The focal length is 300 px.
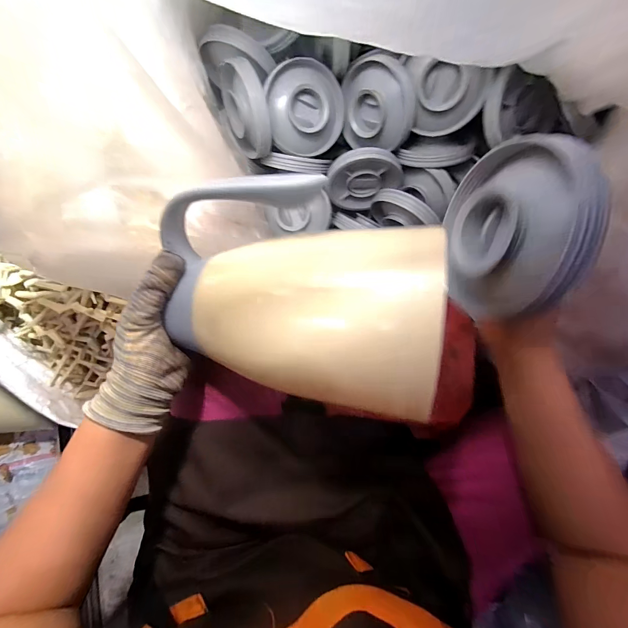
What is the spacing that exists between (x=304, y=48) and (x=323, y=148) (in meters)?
0.149

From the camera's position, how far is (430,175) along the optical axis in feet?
1.715

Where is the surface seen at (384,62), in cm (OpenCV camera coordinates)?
(10.3, -37.0, 44.7)

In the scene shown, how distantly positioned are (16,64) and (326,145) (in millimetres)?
413

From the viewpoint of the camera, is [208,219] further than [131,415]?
Yes

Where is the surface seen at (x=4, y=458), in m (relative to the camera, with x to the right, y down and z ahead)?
(-0.581, 0.271, 0.569)

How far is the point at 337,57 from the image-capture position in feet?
1.539

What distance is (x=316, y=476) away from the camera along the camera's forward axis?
14.66 inches

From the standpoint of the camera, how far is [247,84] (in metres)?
0.442

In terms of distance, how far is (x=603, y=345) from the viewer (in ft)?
0.969

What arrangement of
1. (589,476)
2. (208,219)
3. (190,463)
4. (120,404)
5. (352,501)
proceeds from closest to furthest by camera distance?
(120,404)
(589,476)
(190,463)
(352,501)
(208,219)

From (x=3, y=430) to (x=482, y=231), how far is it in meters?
0.865

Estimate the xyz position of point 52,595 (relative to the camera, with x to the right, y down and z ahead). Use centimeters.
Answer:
(-19.4, 20.9, 22.5)

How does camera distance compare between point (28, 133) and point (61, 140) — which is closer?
point (28, 133)

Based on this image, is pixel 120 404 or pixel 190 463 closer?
pixel 120 404

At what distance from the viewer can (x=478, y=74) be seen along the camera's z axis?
1.431ft

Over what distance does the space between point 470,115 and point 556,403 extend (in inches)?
17.00

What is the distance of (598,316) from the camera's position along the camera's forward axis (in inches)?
11.48

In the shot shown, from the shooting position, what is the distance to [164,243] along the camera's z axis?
241mm

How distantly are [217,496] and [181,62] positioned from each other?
0.529 m

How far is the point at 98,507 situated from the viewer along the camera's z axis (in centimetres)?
24.6

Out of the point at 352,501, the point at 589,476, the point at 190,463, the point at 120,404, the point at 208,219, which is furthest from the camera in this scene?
the point at 208,219

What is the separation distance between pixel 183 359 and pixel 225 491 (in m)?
0.167
